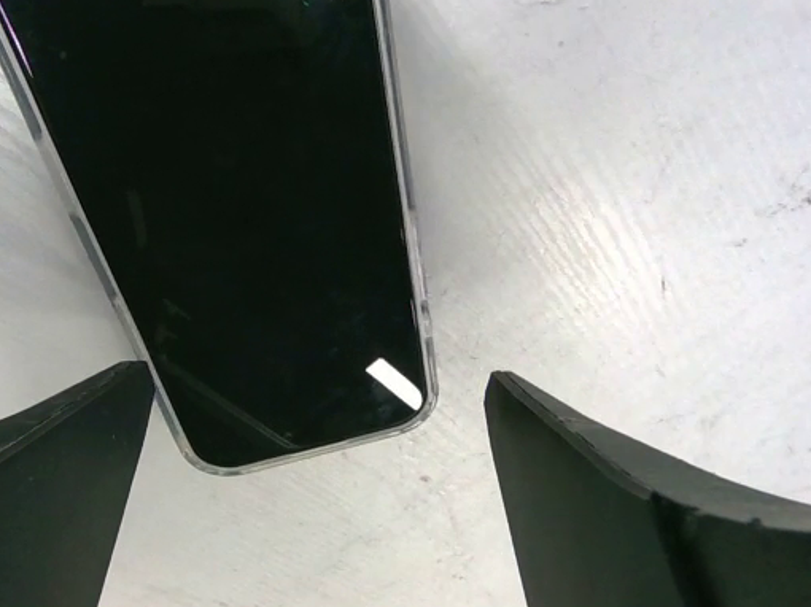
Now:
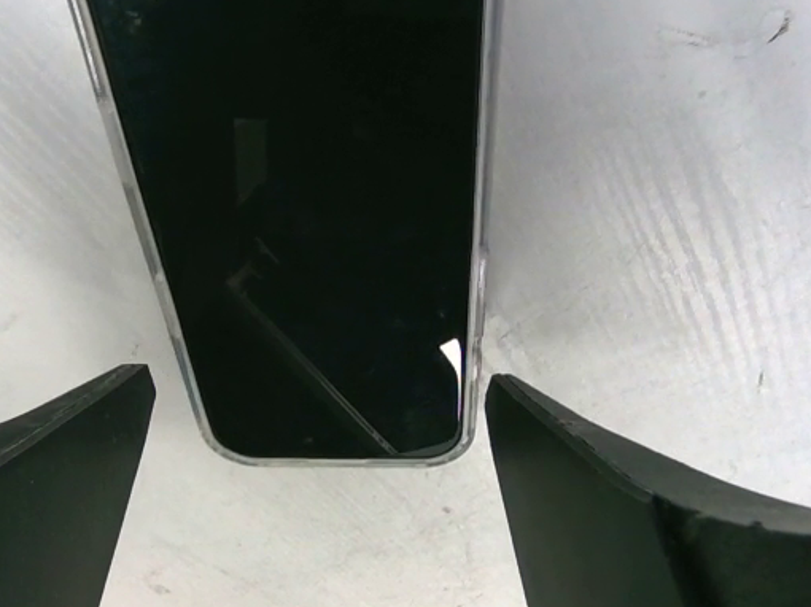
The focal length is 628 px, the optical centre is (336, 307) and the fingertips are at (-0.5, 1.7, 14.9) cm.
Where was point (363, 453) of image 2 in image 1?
[337, 437]
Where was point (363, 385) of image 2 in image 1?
[328, 367]
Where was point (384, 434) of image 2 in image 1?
[354, 413]
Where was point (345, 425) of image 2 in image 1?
[318, 411]
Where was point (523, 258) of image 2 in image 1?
[447, 218]
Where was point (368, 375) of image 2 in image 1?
[332, 356]
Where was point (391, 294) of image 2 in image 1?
[340, 273]
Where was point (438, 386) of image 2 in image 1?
[396, 352]
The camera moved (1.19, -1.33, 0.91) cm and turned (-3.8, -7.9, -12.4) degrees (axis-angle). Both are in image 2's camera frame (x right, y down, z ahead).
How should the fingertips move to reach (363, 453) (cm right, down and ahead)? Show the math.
Match in image 1: (337, 437)
Lens distortion: small
With the camera's turn undone = (337, 437) rotated by (3.8, 7.9, 12.4) degrees = (400, 402)
Parallax in y = 402 - 453 = -51 px
Pixels from centre = 402 - 307 = 95 px
Depth = (focal length · move down - pixels from centre · move ahead) / parallax = (628 · (-1.33) - 95 · 0.91) / (-51) = (-835.24 - 86.45) / (-51) = -921.69 / (-51) = 18.1 cm
Right of the camera = (x - centre x) · depth / focal length = (363 - 336) · 18.1 / 628 = 0.8 cm
Down from the camera = (y - centre y) · depth / focal length = (453 - 307) · 18.1 / 628 = 4.2 cm
From the fingertips = (right, down, depth) - fingertips = (0.8, 4.2, 18.1) - (-0.5, 1.7, 14.9) = (1.3, 2.5, 3.2) cm
If I closed now, would that point be between the fingertips? no
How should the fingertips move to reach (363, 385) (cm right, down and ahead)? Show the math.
Match in image 1: (328, 367)
Lens distortion: small
With the camera's turn undone = (328, 367) rotated by (3.8, 7.9, 12.4) degrees = (406, 332)
Parallax in y = 332 - 385 = -53 px
Pixels from centre = 332 - 307 = 25 px
Depth = (focal length · move down - pixels from centre · move ahead) / parallax = (628 · (-1.33) - 25 · 0.91) / (-53) = (-835.24 - 22.75) / (-53) = -857.99 / (-53) = 16.2 cm
Right of the camera = (x - centre x) · depth / focal length = (363 - 336) · 16.2 / 628 = 0.7 cm
Down from the camera = (y - centre y) · depth / focal length = (385 - 307) · 16.2 / 628 = 2.0 cm
From the fingertips = (right, down, depth) - fingertips = (0.7, 2.0, 16.2) - (-0.5, 1.7, 14.9) = (1.2, 0.3, 1.3) cm
If I closed now, would that point be between the fingertips? maybe
